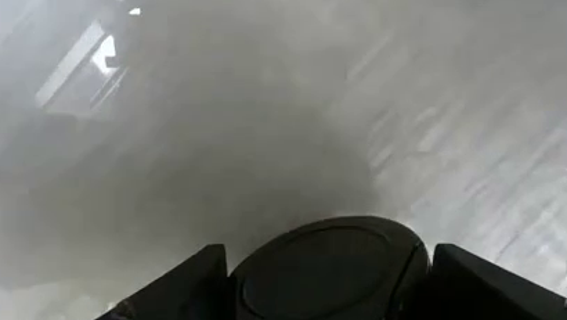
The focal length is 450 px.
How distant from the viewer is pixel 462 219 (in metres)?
0.125

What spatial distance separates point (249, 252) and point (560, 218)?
0.310ft

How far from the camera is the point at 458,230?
126 mm

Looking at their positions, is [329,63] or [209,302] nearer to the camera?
[209,302]

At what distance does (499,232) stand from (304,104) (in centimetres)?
7.1

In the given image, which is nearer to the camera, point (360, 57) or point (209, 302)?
point (209, 302)

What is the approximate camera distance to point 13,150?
99mm

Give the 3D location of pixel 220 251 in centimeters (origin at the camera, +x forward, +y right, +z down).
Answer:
(10.1, -1.4, 2.1)

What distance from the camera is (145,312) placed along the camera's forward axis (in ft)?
0.232

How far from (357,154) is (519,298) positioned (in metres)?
0.053

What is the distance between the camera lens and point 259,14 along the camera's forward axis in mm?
103

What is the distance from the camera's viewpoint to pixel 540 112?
0.402 ft

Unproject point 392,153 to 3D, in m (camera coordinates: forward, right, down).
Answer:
(0.117, 0.028, -0.002)

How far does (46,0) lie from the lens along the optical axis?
0.309ft

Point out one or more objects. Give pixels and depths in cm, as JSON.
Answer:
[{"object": "black lid", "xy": [328, 284], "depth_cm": 9.0}]

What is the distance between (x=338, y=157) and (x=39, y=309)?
3.21 inches

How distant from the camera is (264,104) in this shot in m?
0.107
